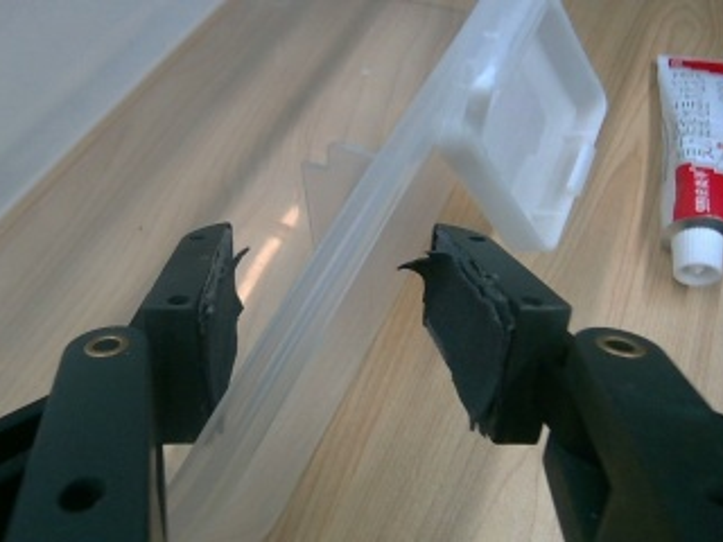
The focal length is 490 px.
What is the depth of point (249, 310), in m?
0.195
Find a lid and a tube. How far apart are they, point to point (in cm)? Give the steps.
Lid: at (697, 242), depth ≈ 16.9 cm
Tube: at (697, 80), depth ≈ 22.5 cm
Offset in the image plane ≈ 9.1 cm
Depth offset = 22.5 - 16.9 = 5.6 cm
Straight-line distance = √(offset in the image plane² + depth offset²) = √(9.1² + 5.6²) = 10.7 cm
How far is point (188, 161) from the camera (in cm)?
24.2
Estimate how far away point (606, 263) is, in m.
0.190
